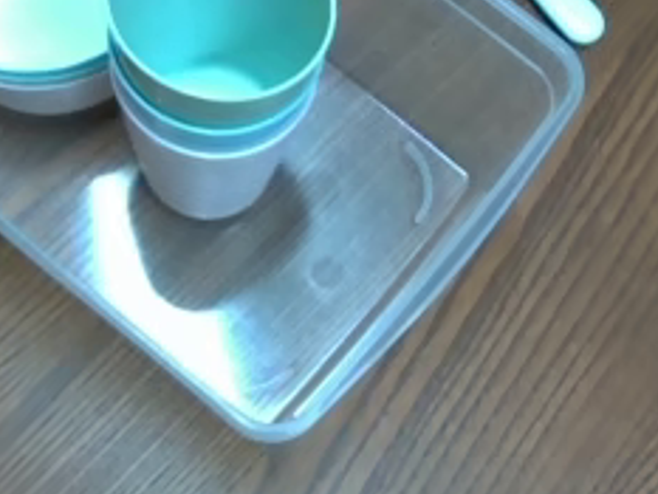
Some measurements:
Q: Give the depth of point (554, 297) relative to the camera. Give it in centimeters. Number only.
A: 42.2
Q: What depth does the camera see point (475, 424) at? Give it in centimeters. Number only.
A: 39.8
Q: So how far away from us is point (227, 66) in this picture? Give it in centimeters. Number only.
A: 38.5
